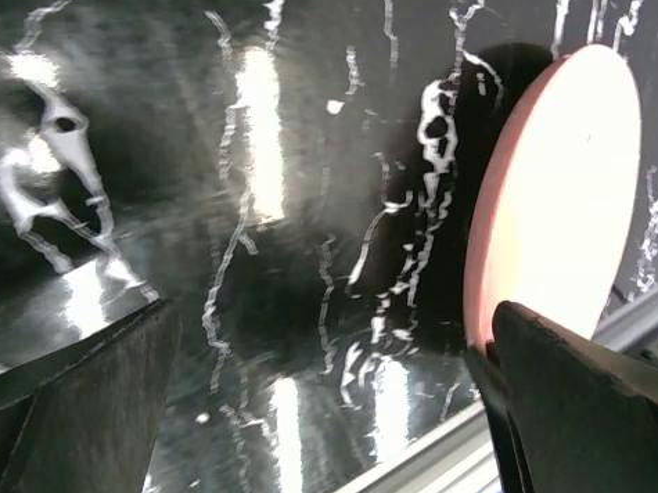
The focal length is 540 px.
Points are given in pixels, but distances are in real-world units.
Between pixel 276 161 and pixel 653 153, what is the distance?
347mm

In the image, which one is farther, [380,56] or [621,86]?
[621,86]

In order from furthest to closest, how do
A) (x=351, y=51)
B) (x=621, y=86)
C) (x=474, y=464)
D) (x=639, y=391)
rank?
(x=474, y=464) → (x=621, y=86) → (x=351, y=51) → (x=639, y=391)

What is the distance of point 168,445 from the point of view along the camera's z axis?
208mm

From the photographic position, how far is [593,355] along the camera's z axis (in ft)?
0.327

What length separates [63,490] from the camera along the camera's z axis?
88 millimetres

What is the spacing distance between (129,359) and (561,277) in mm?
294

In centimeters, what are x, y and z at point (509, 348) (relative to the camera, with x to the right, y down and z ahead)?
(4.6, 2.6, 13.6)

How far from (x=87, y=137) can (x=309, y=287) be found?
10.6cm

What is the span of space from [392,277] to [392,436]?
99mm

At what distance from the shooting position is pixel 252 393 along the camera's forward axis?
0.746 ft

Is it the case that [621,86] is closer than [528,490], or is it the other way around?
[528,490]

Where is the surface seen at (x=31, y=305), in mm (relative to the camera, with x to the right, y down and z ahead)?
(-89, 18, 163)

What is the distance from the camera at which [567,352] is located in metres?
0.102

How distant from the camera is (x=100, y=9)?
0.497ft

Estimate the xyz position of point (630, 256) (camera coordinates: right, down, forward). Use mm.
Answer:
(253, 9, 441)

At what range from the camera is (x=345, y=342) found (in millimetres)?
254

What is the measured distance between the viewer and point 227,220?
19.6 centimetres

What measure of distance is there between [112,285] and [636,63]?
13.94 inches

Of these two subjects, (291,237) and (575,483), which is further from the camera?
(291,237)

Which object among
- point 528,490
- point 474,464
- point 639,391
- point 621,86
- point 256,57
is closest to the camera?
point 639,391

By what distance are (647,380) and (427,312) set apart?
19.9cm

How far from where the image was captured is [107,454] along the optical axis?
10.4 cm
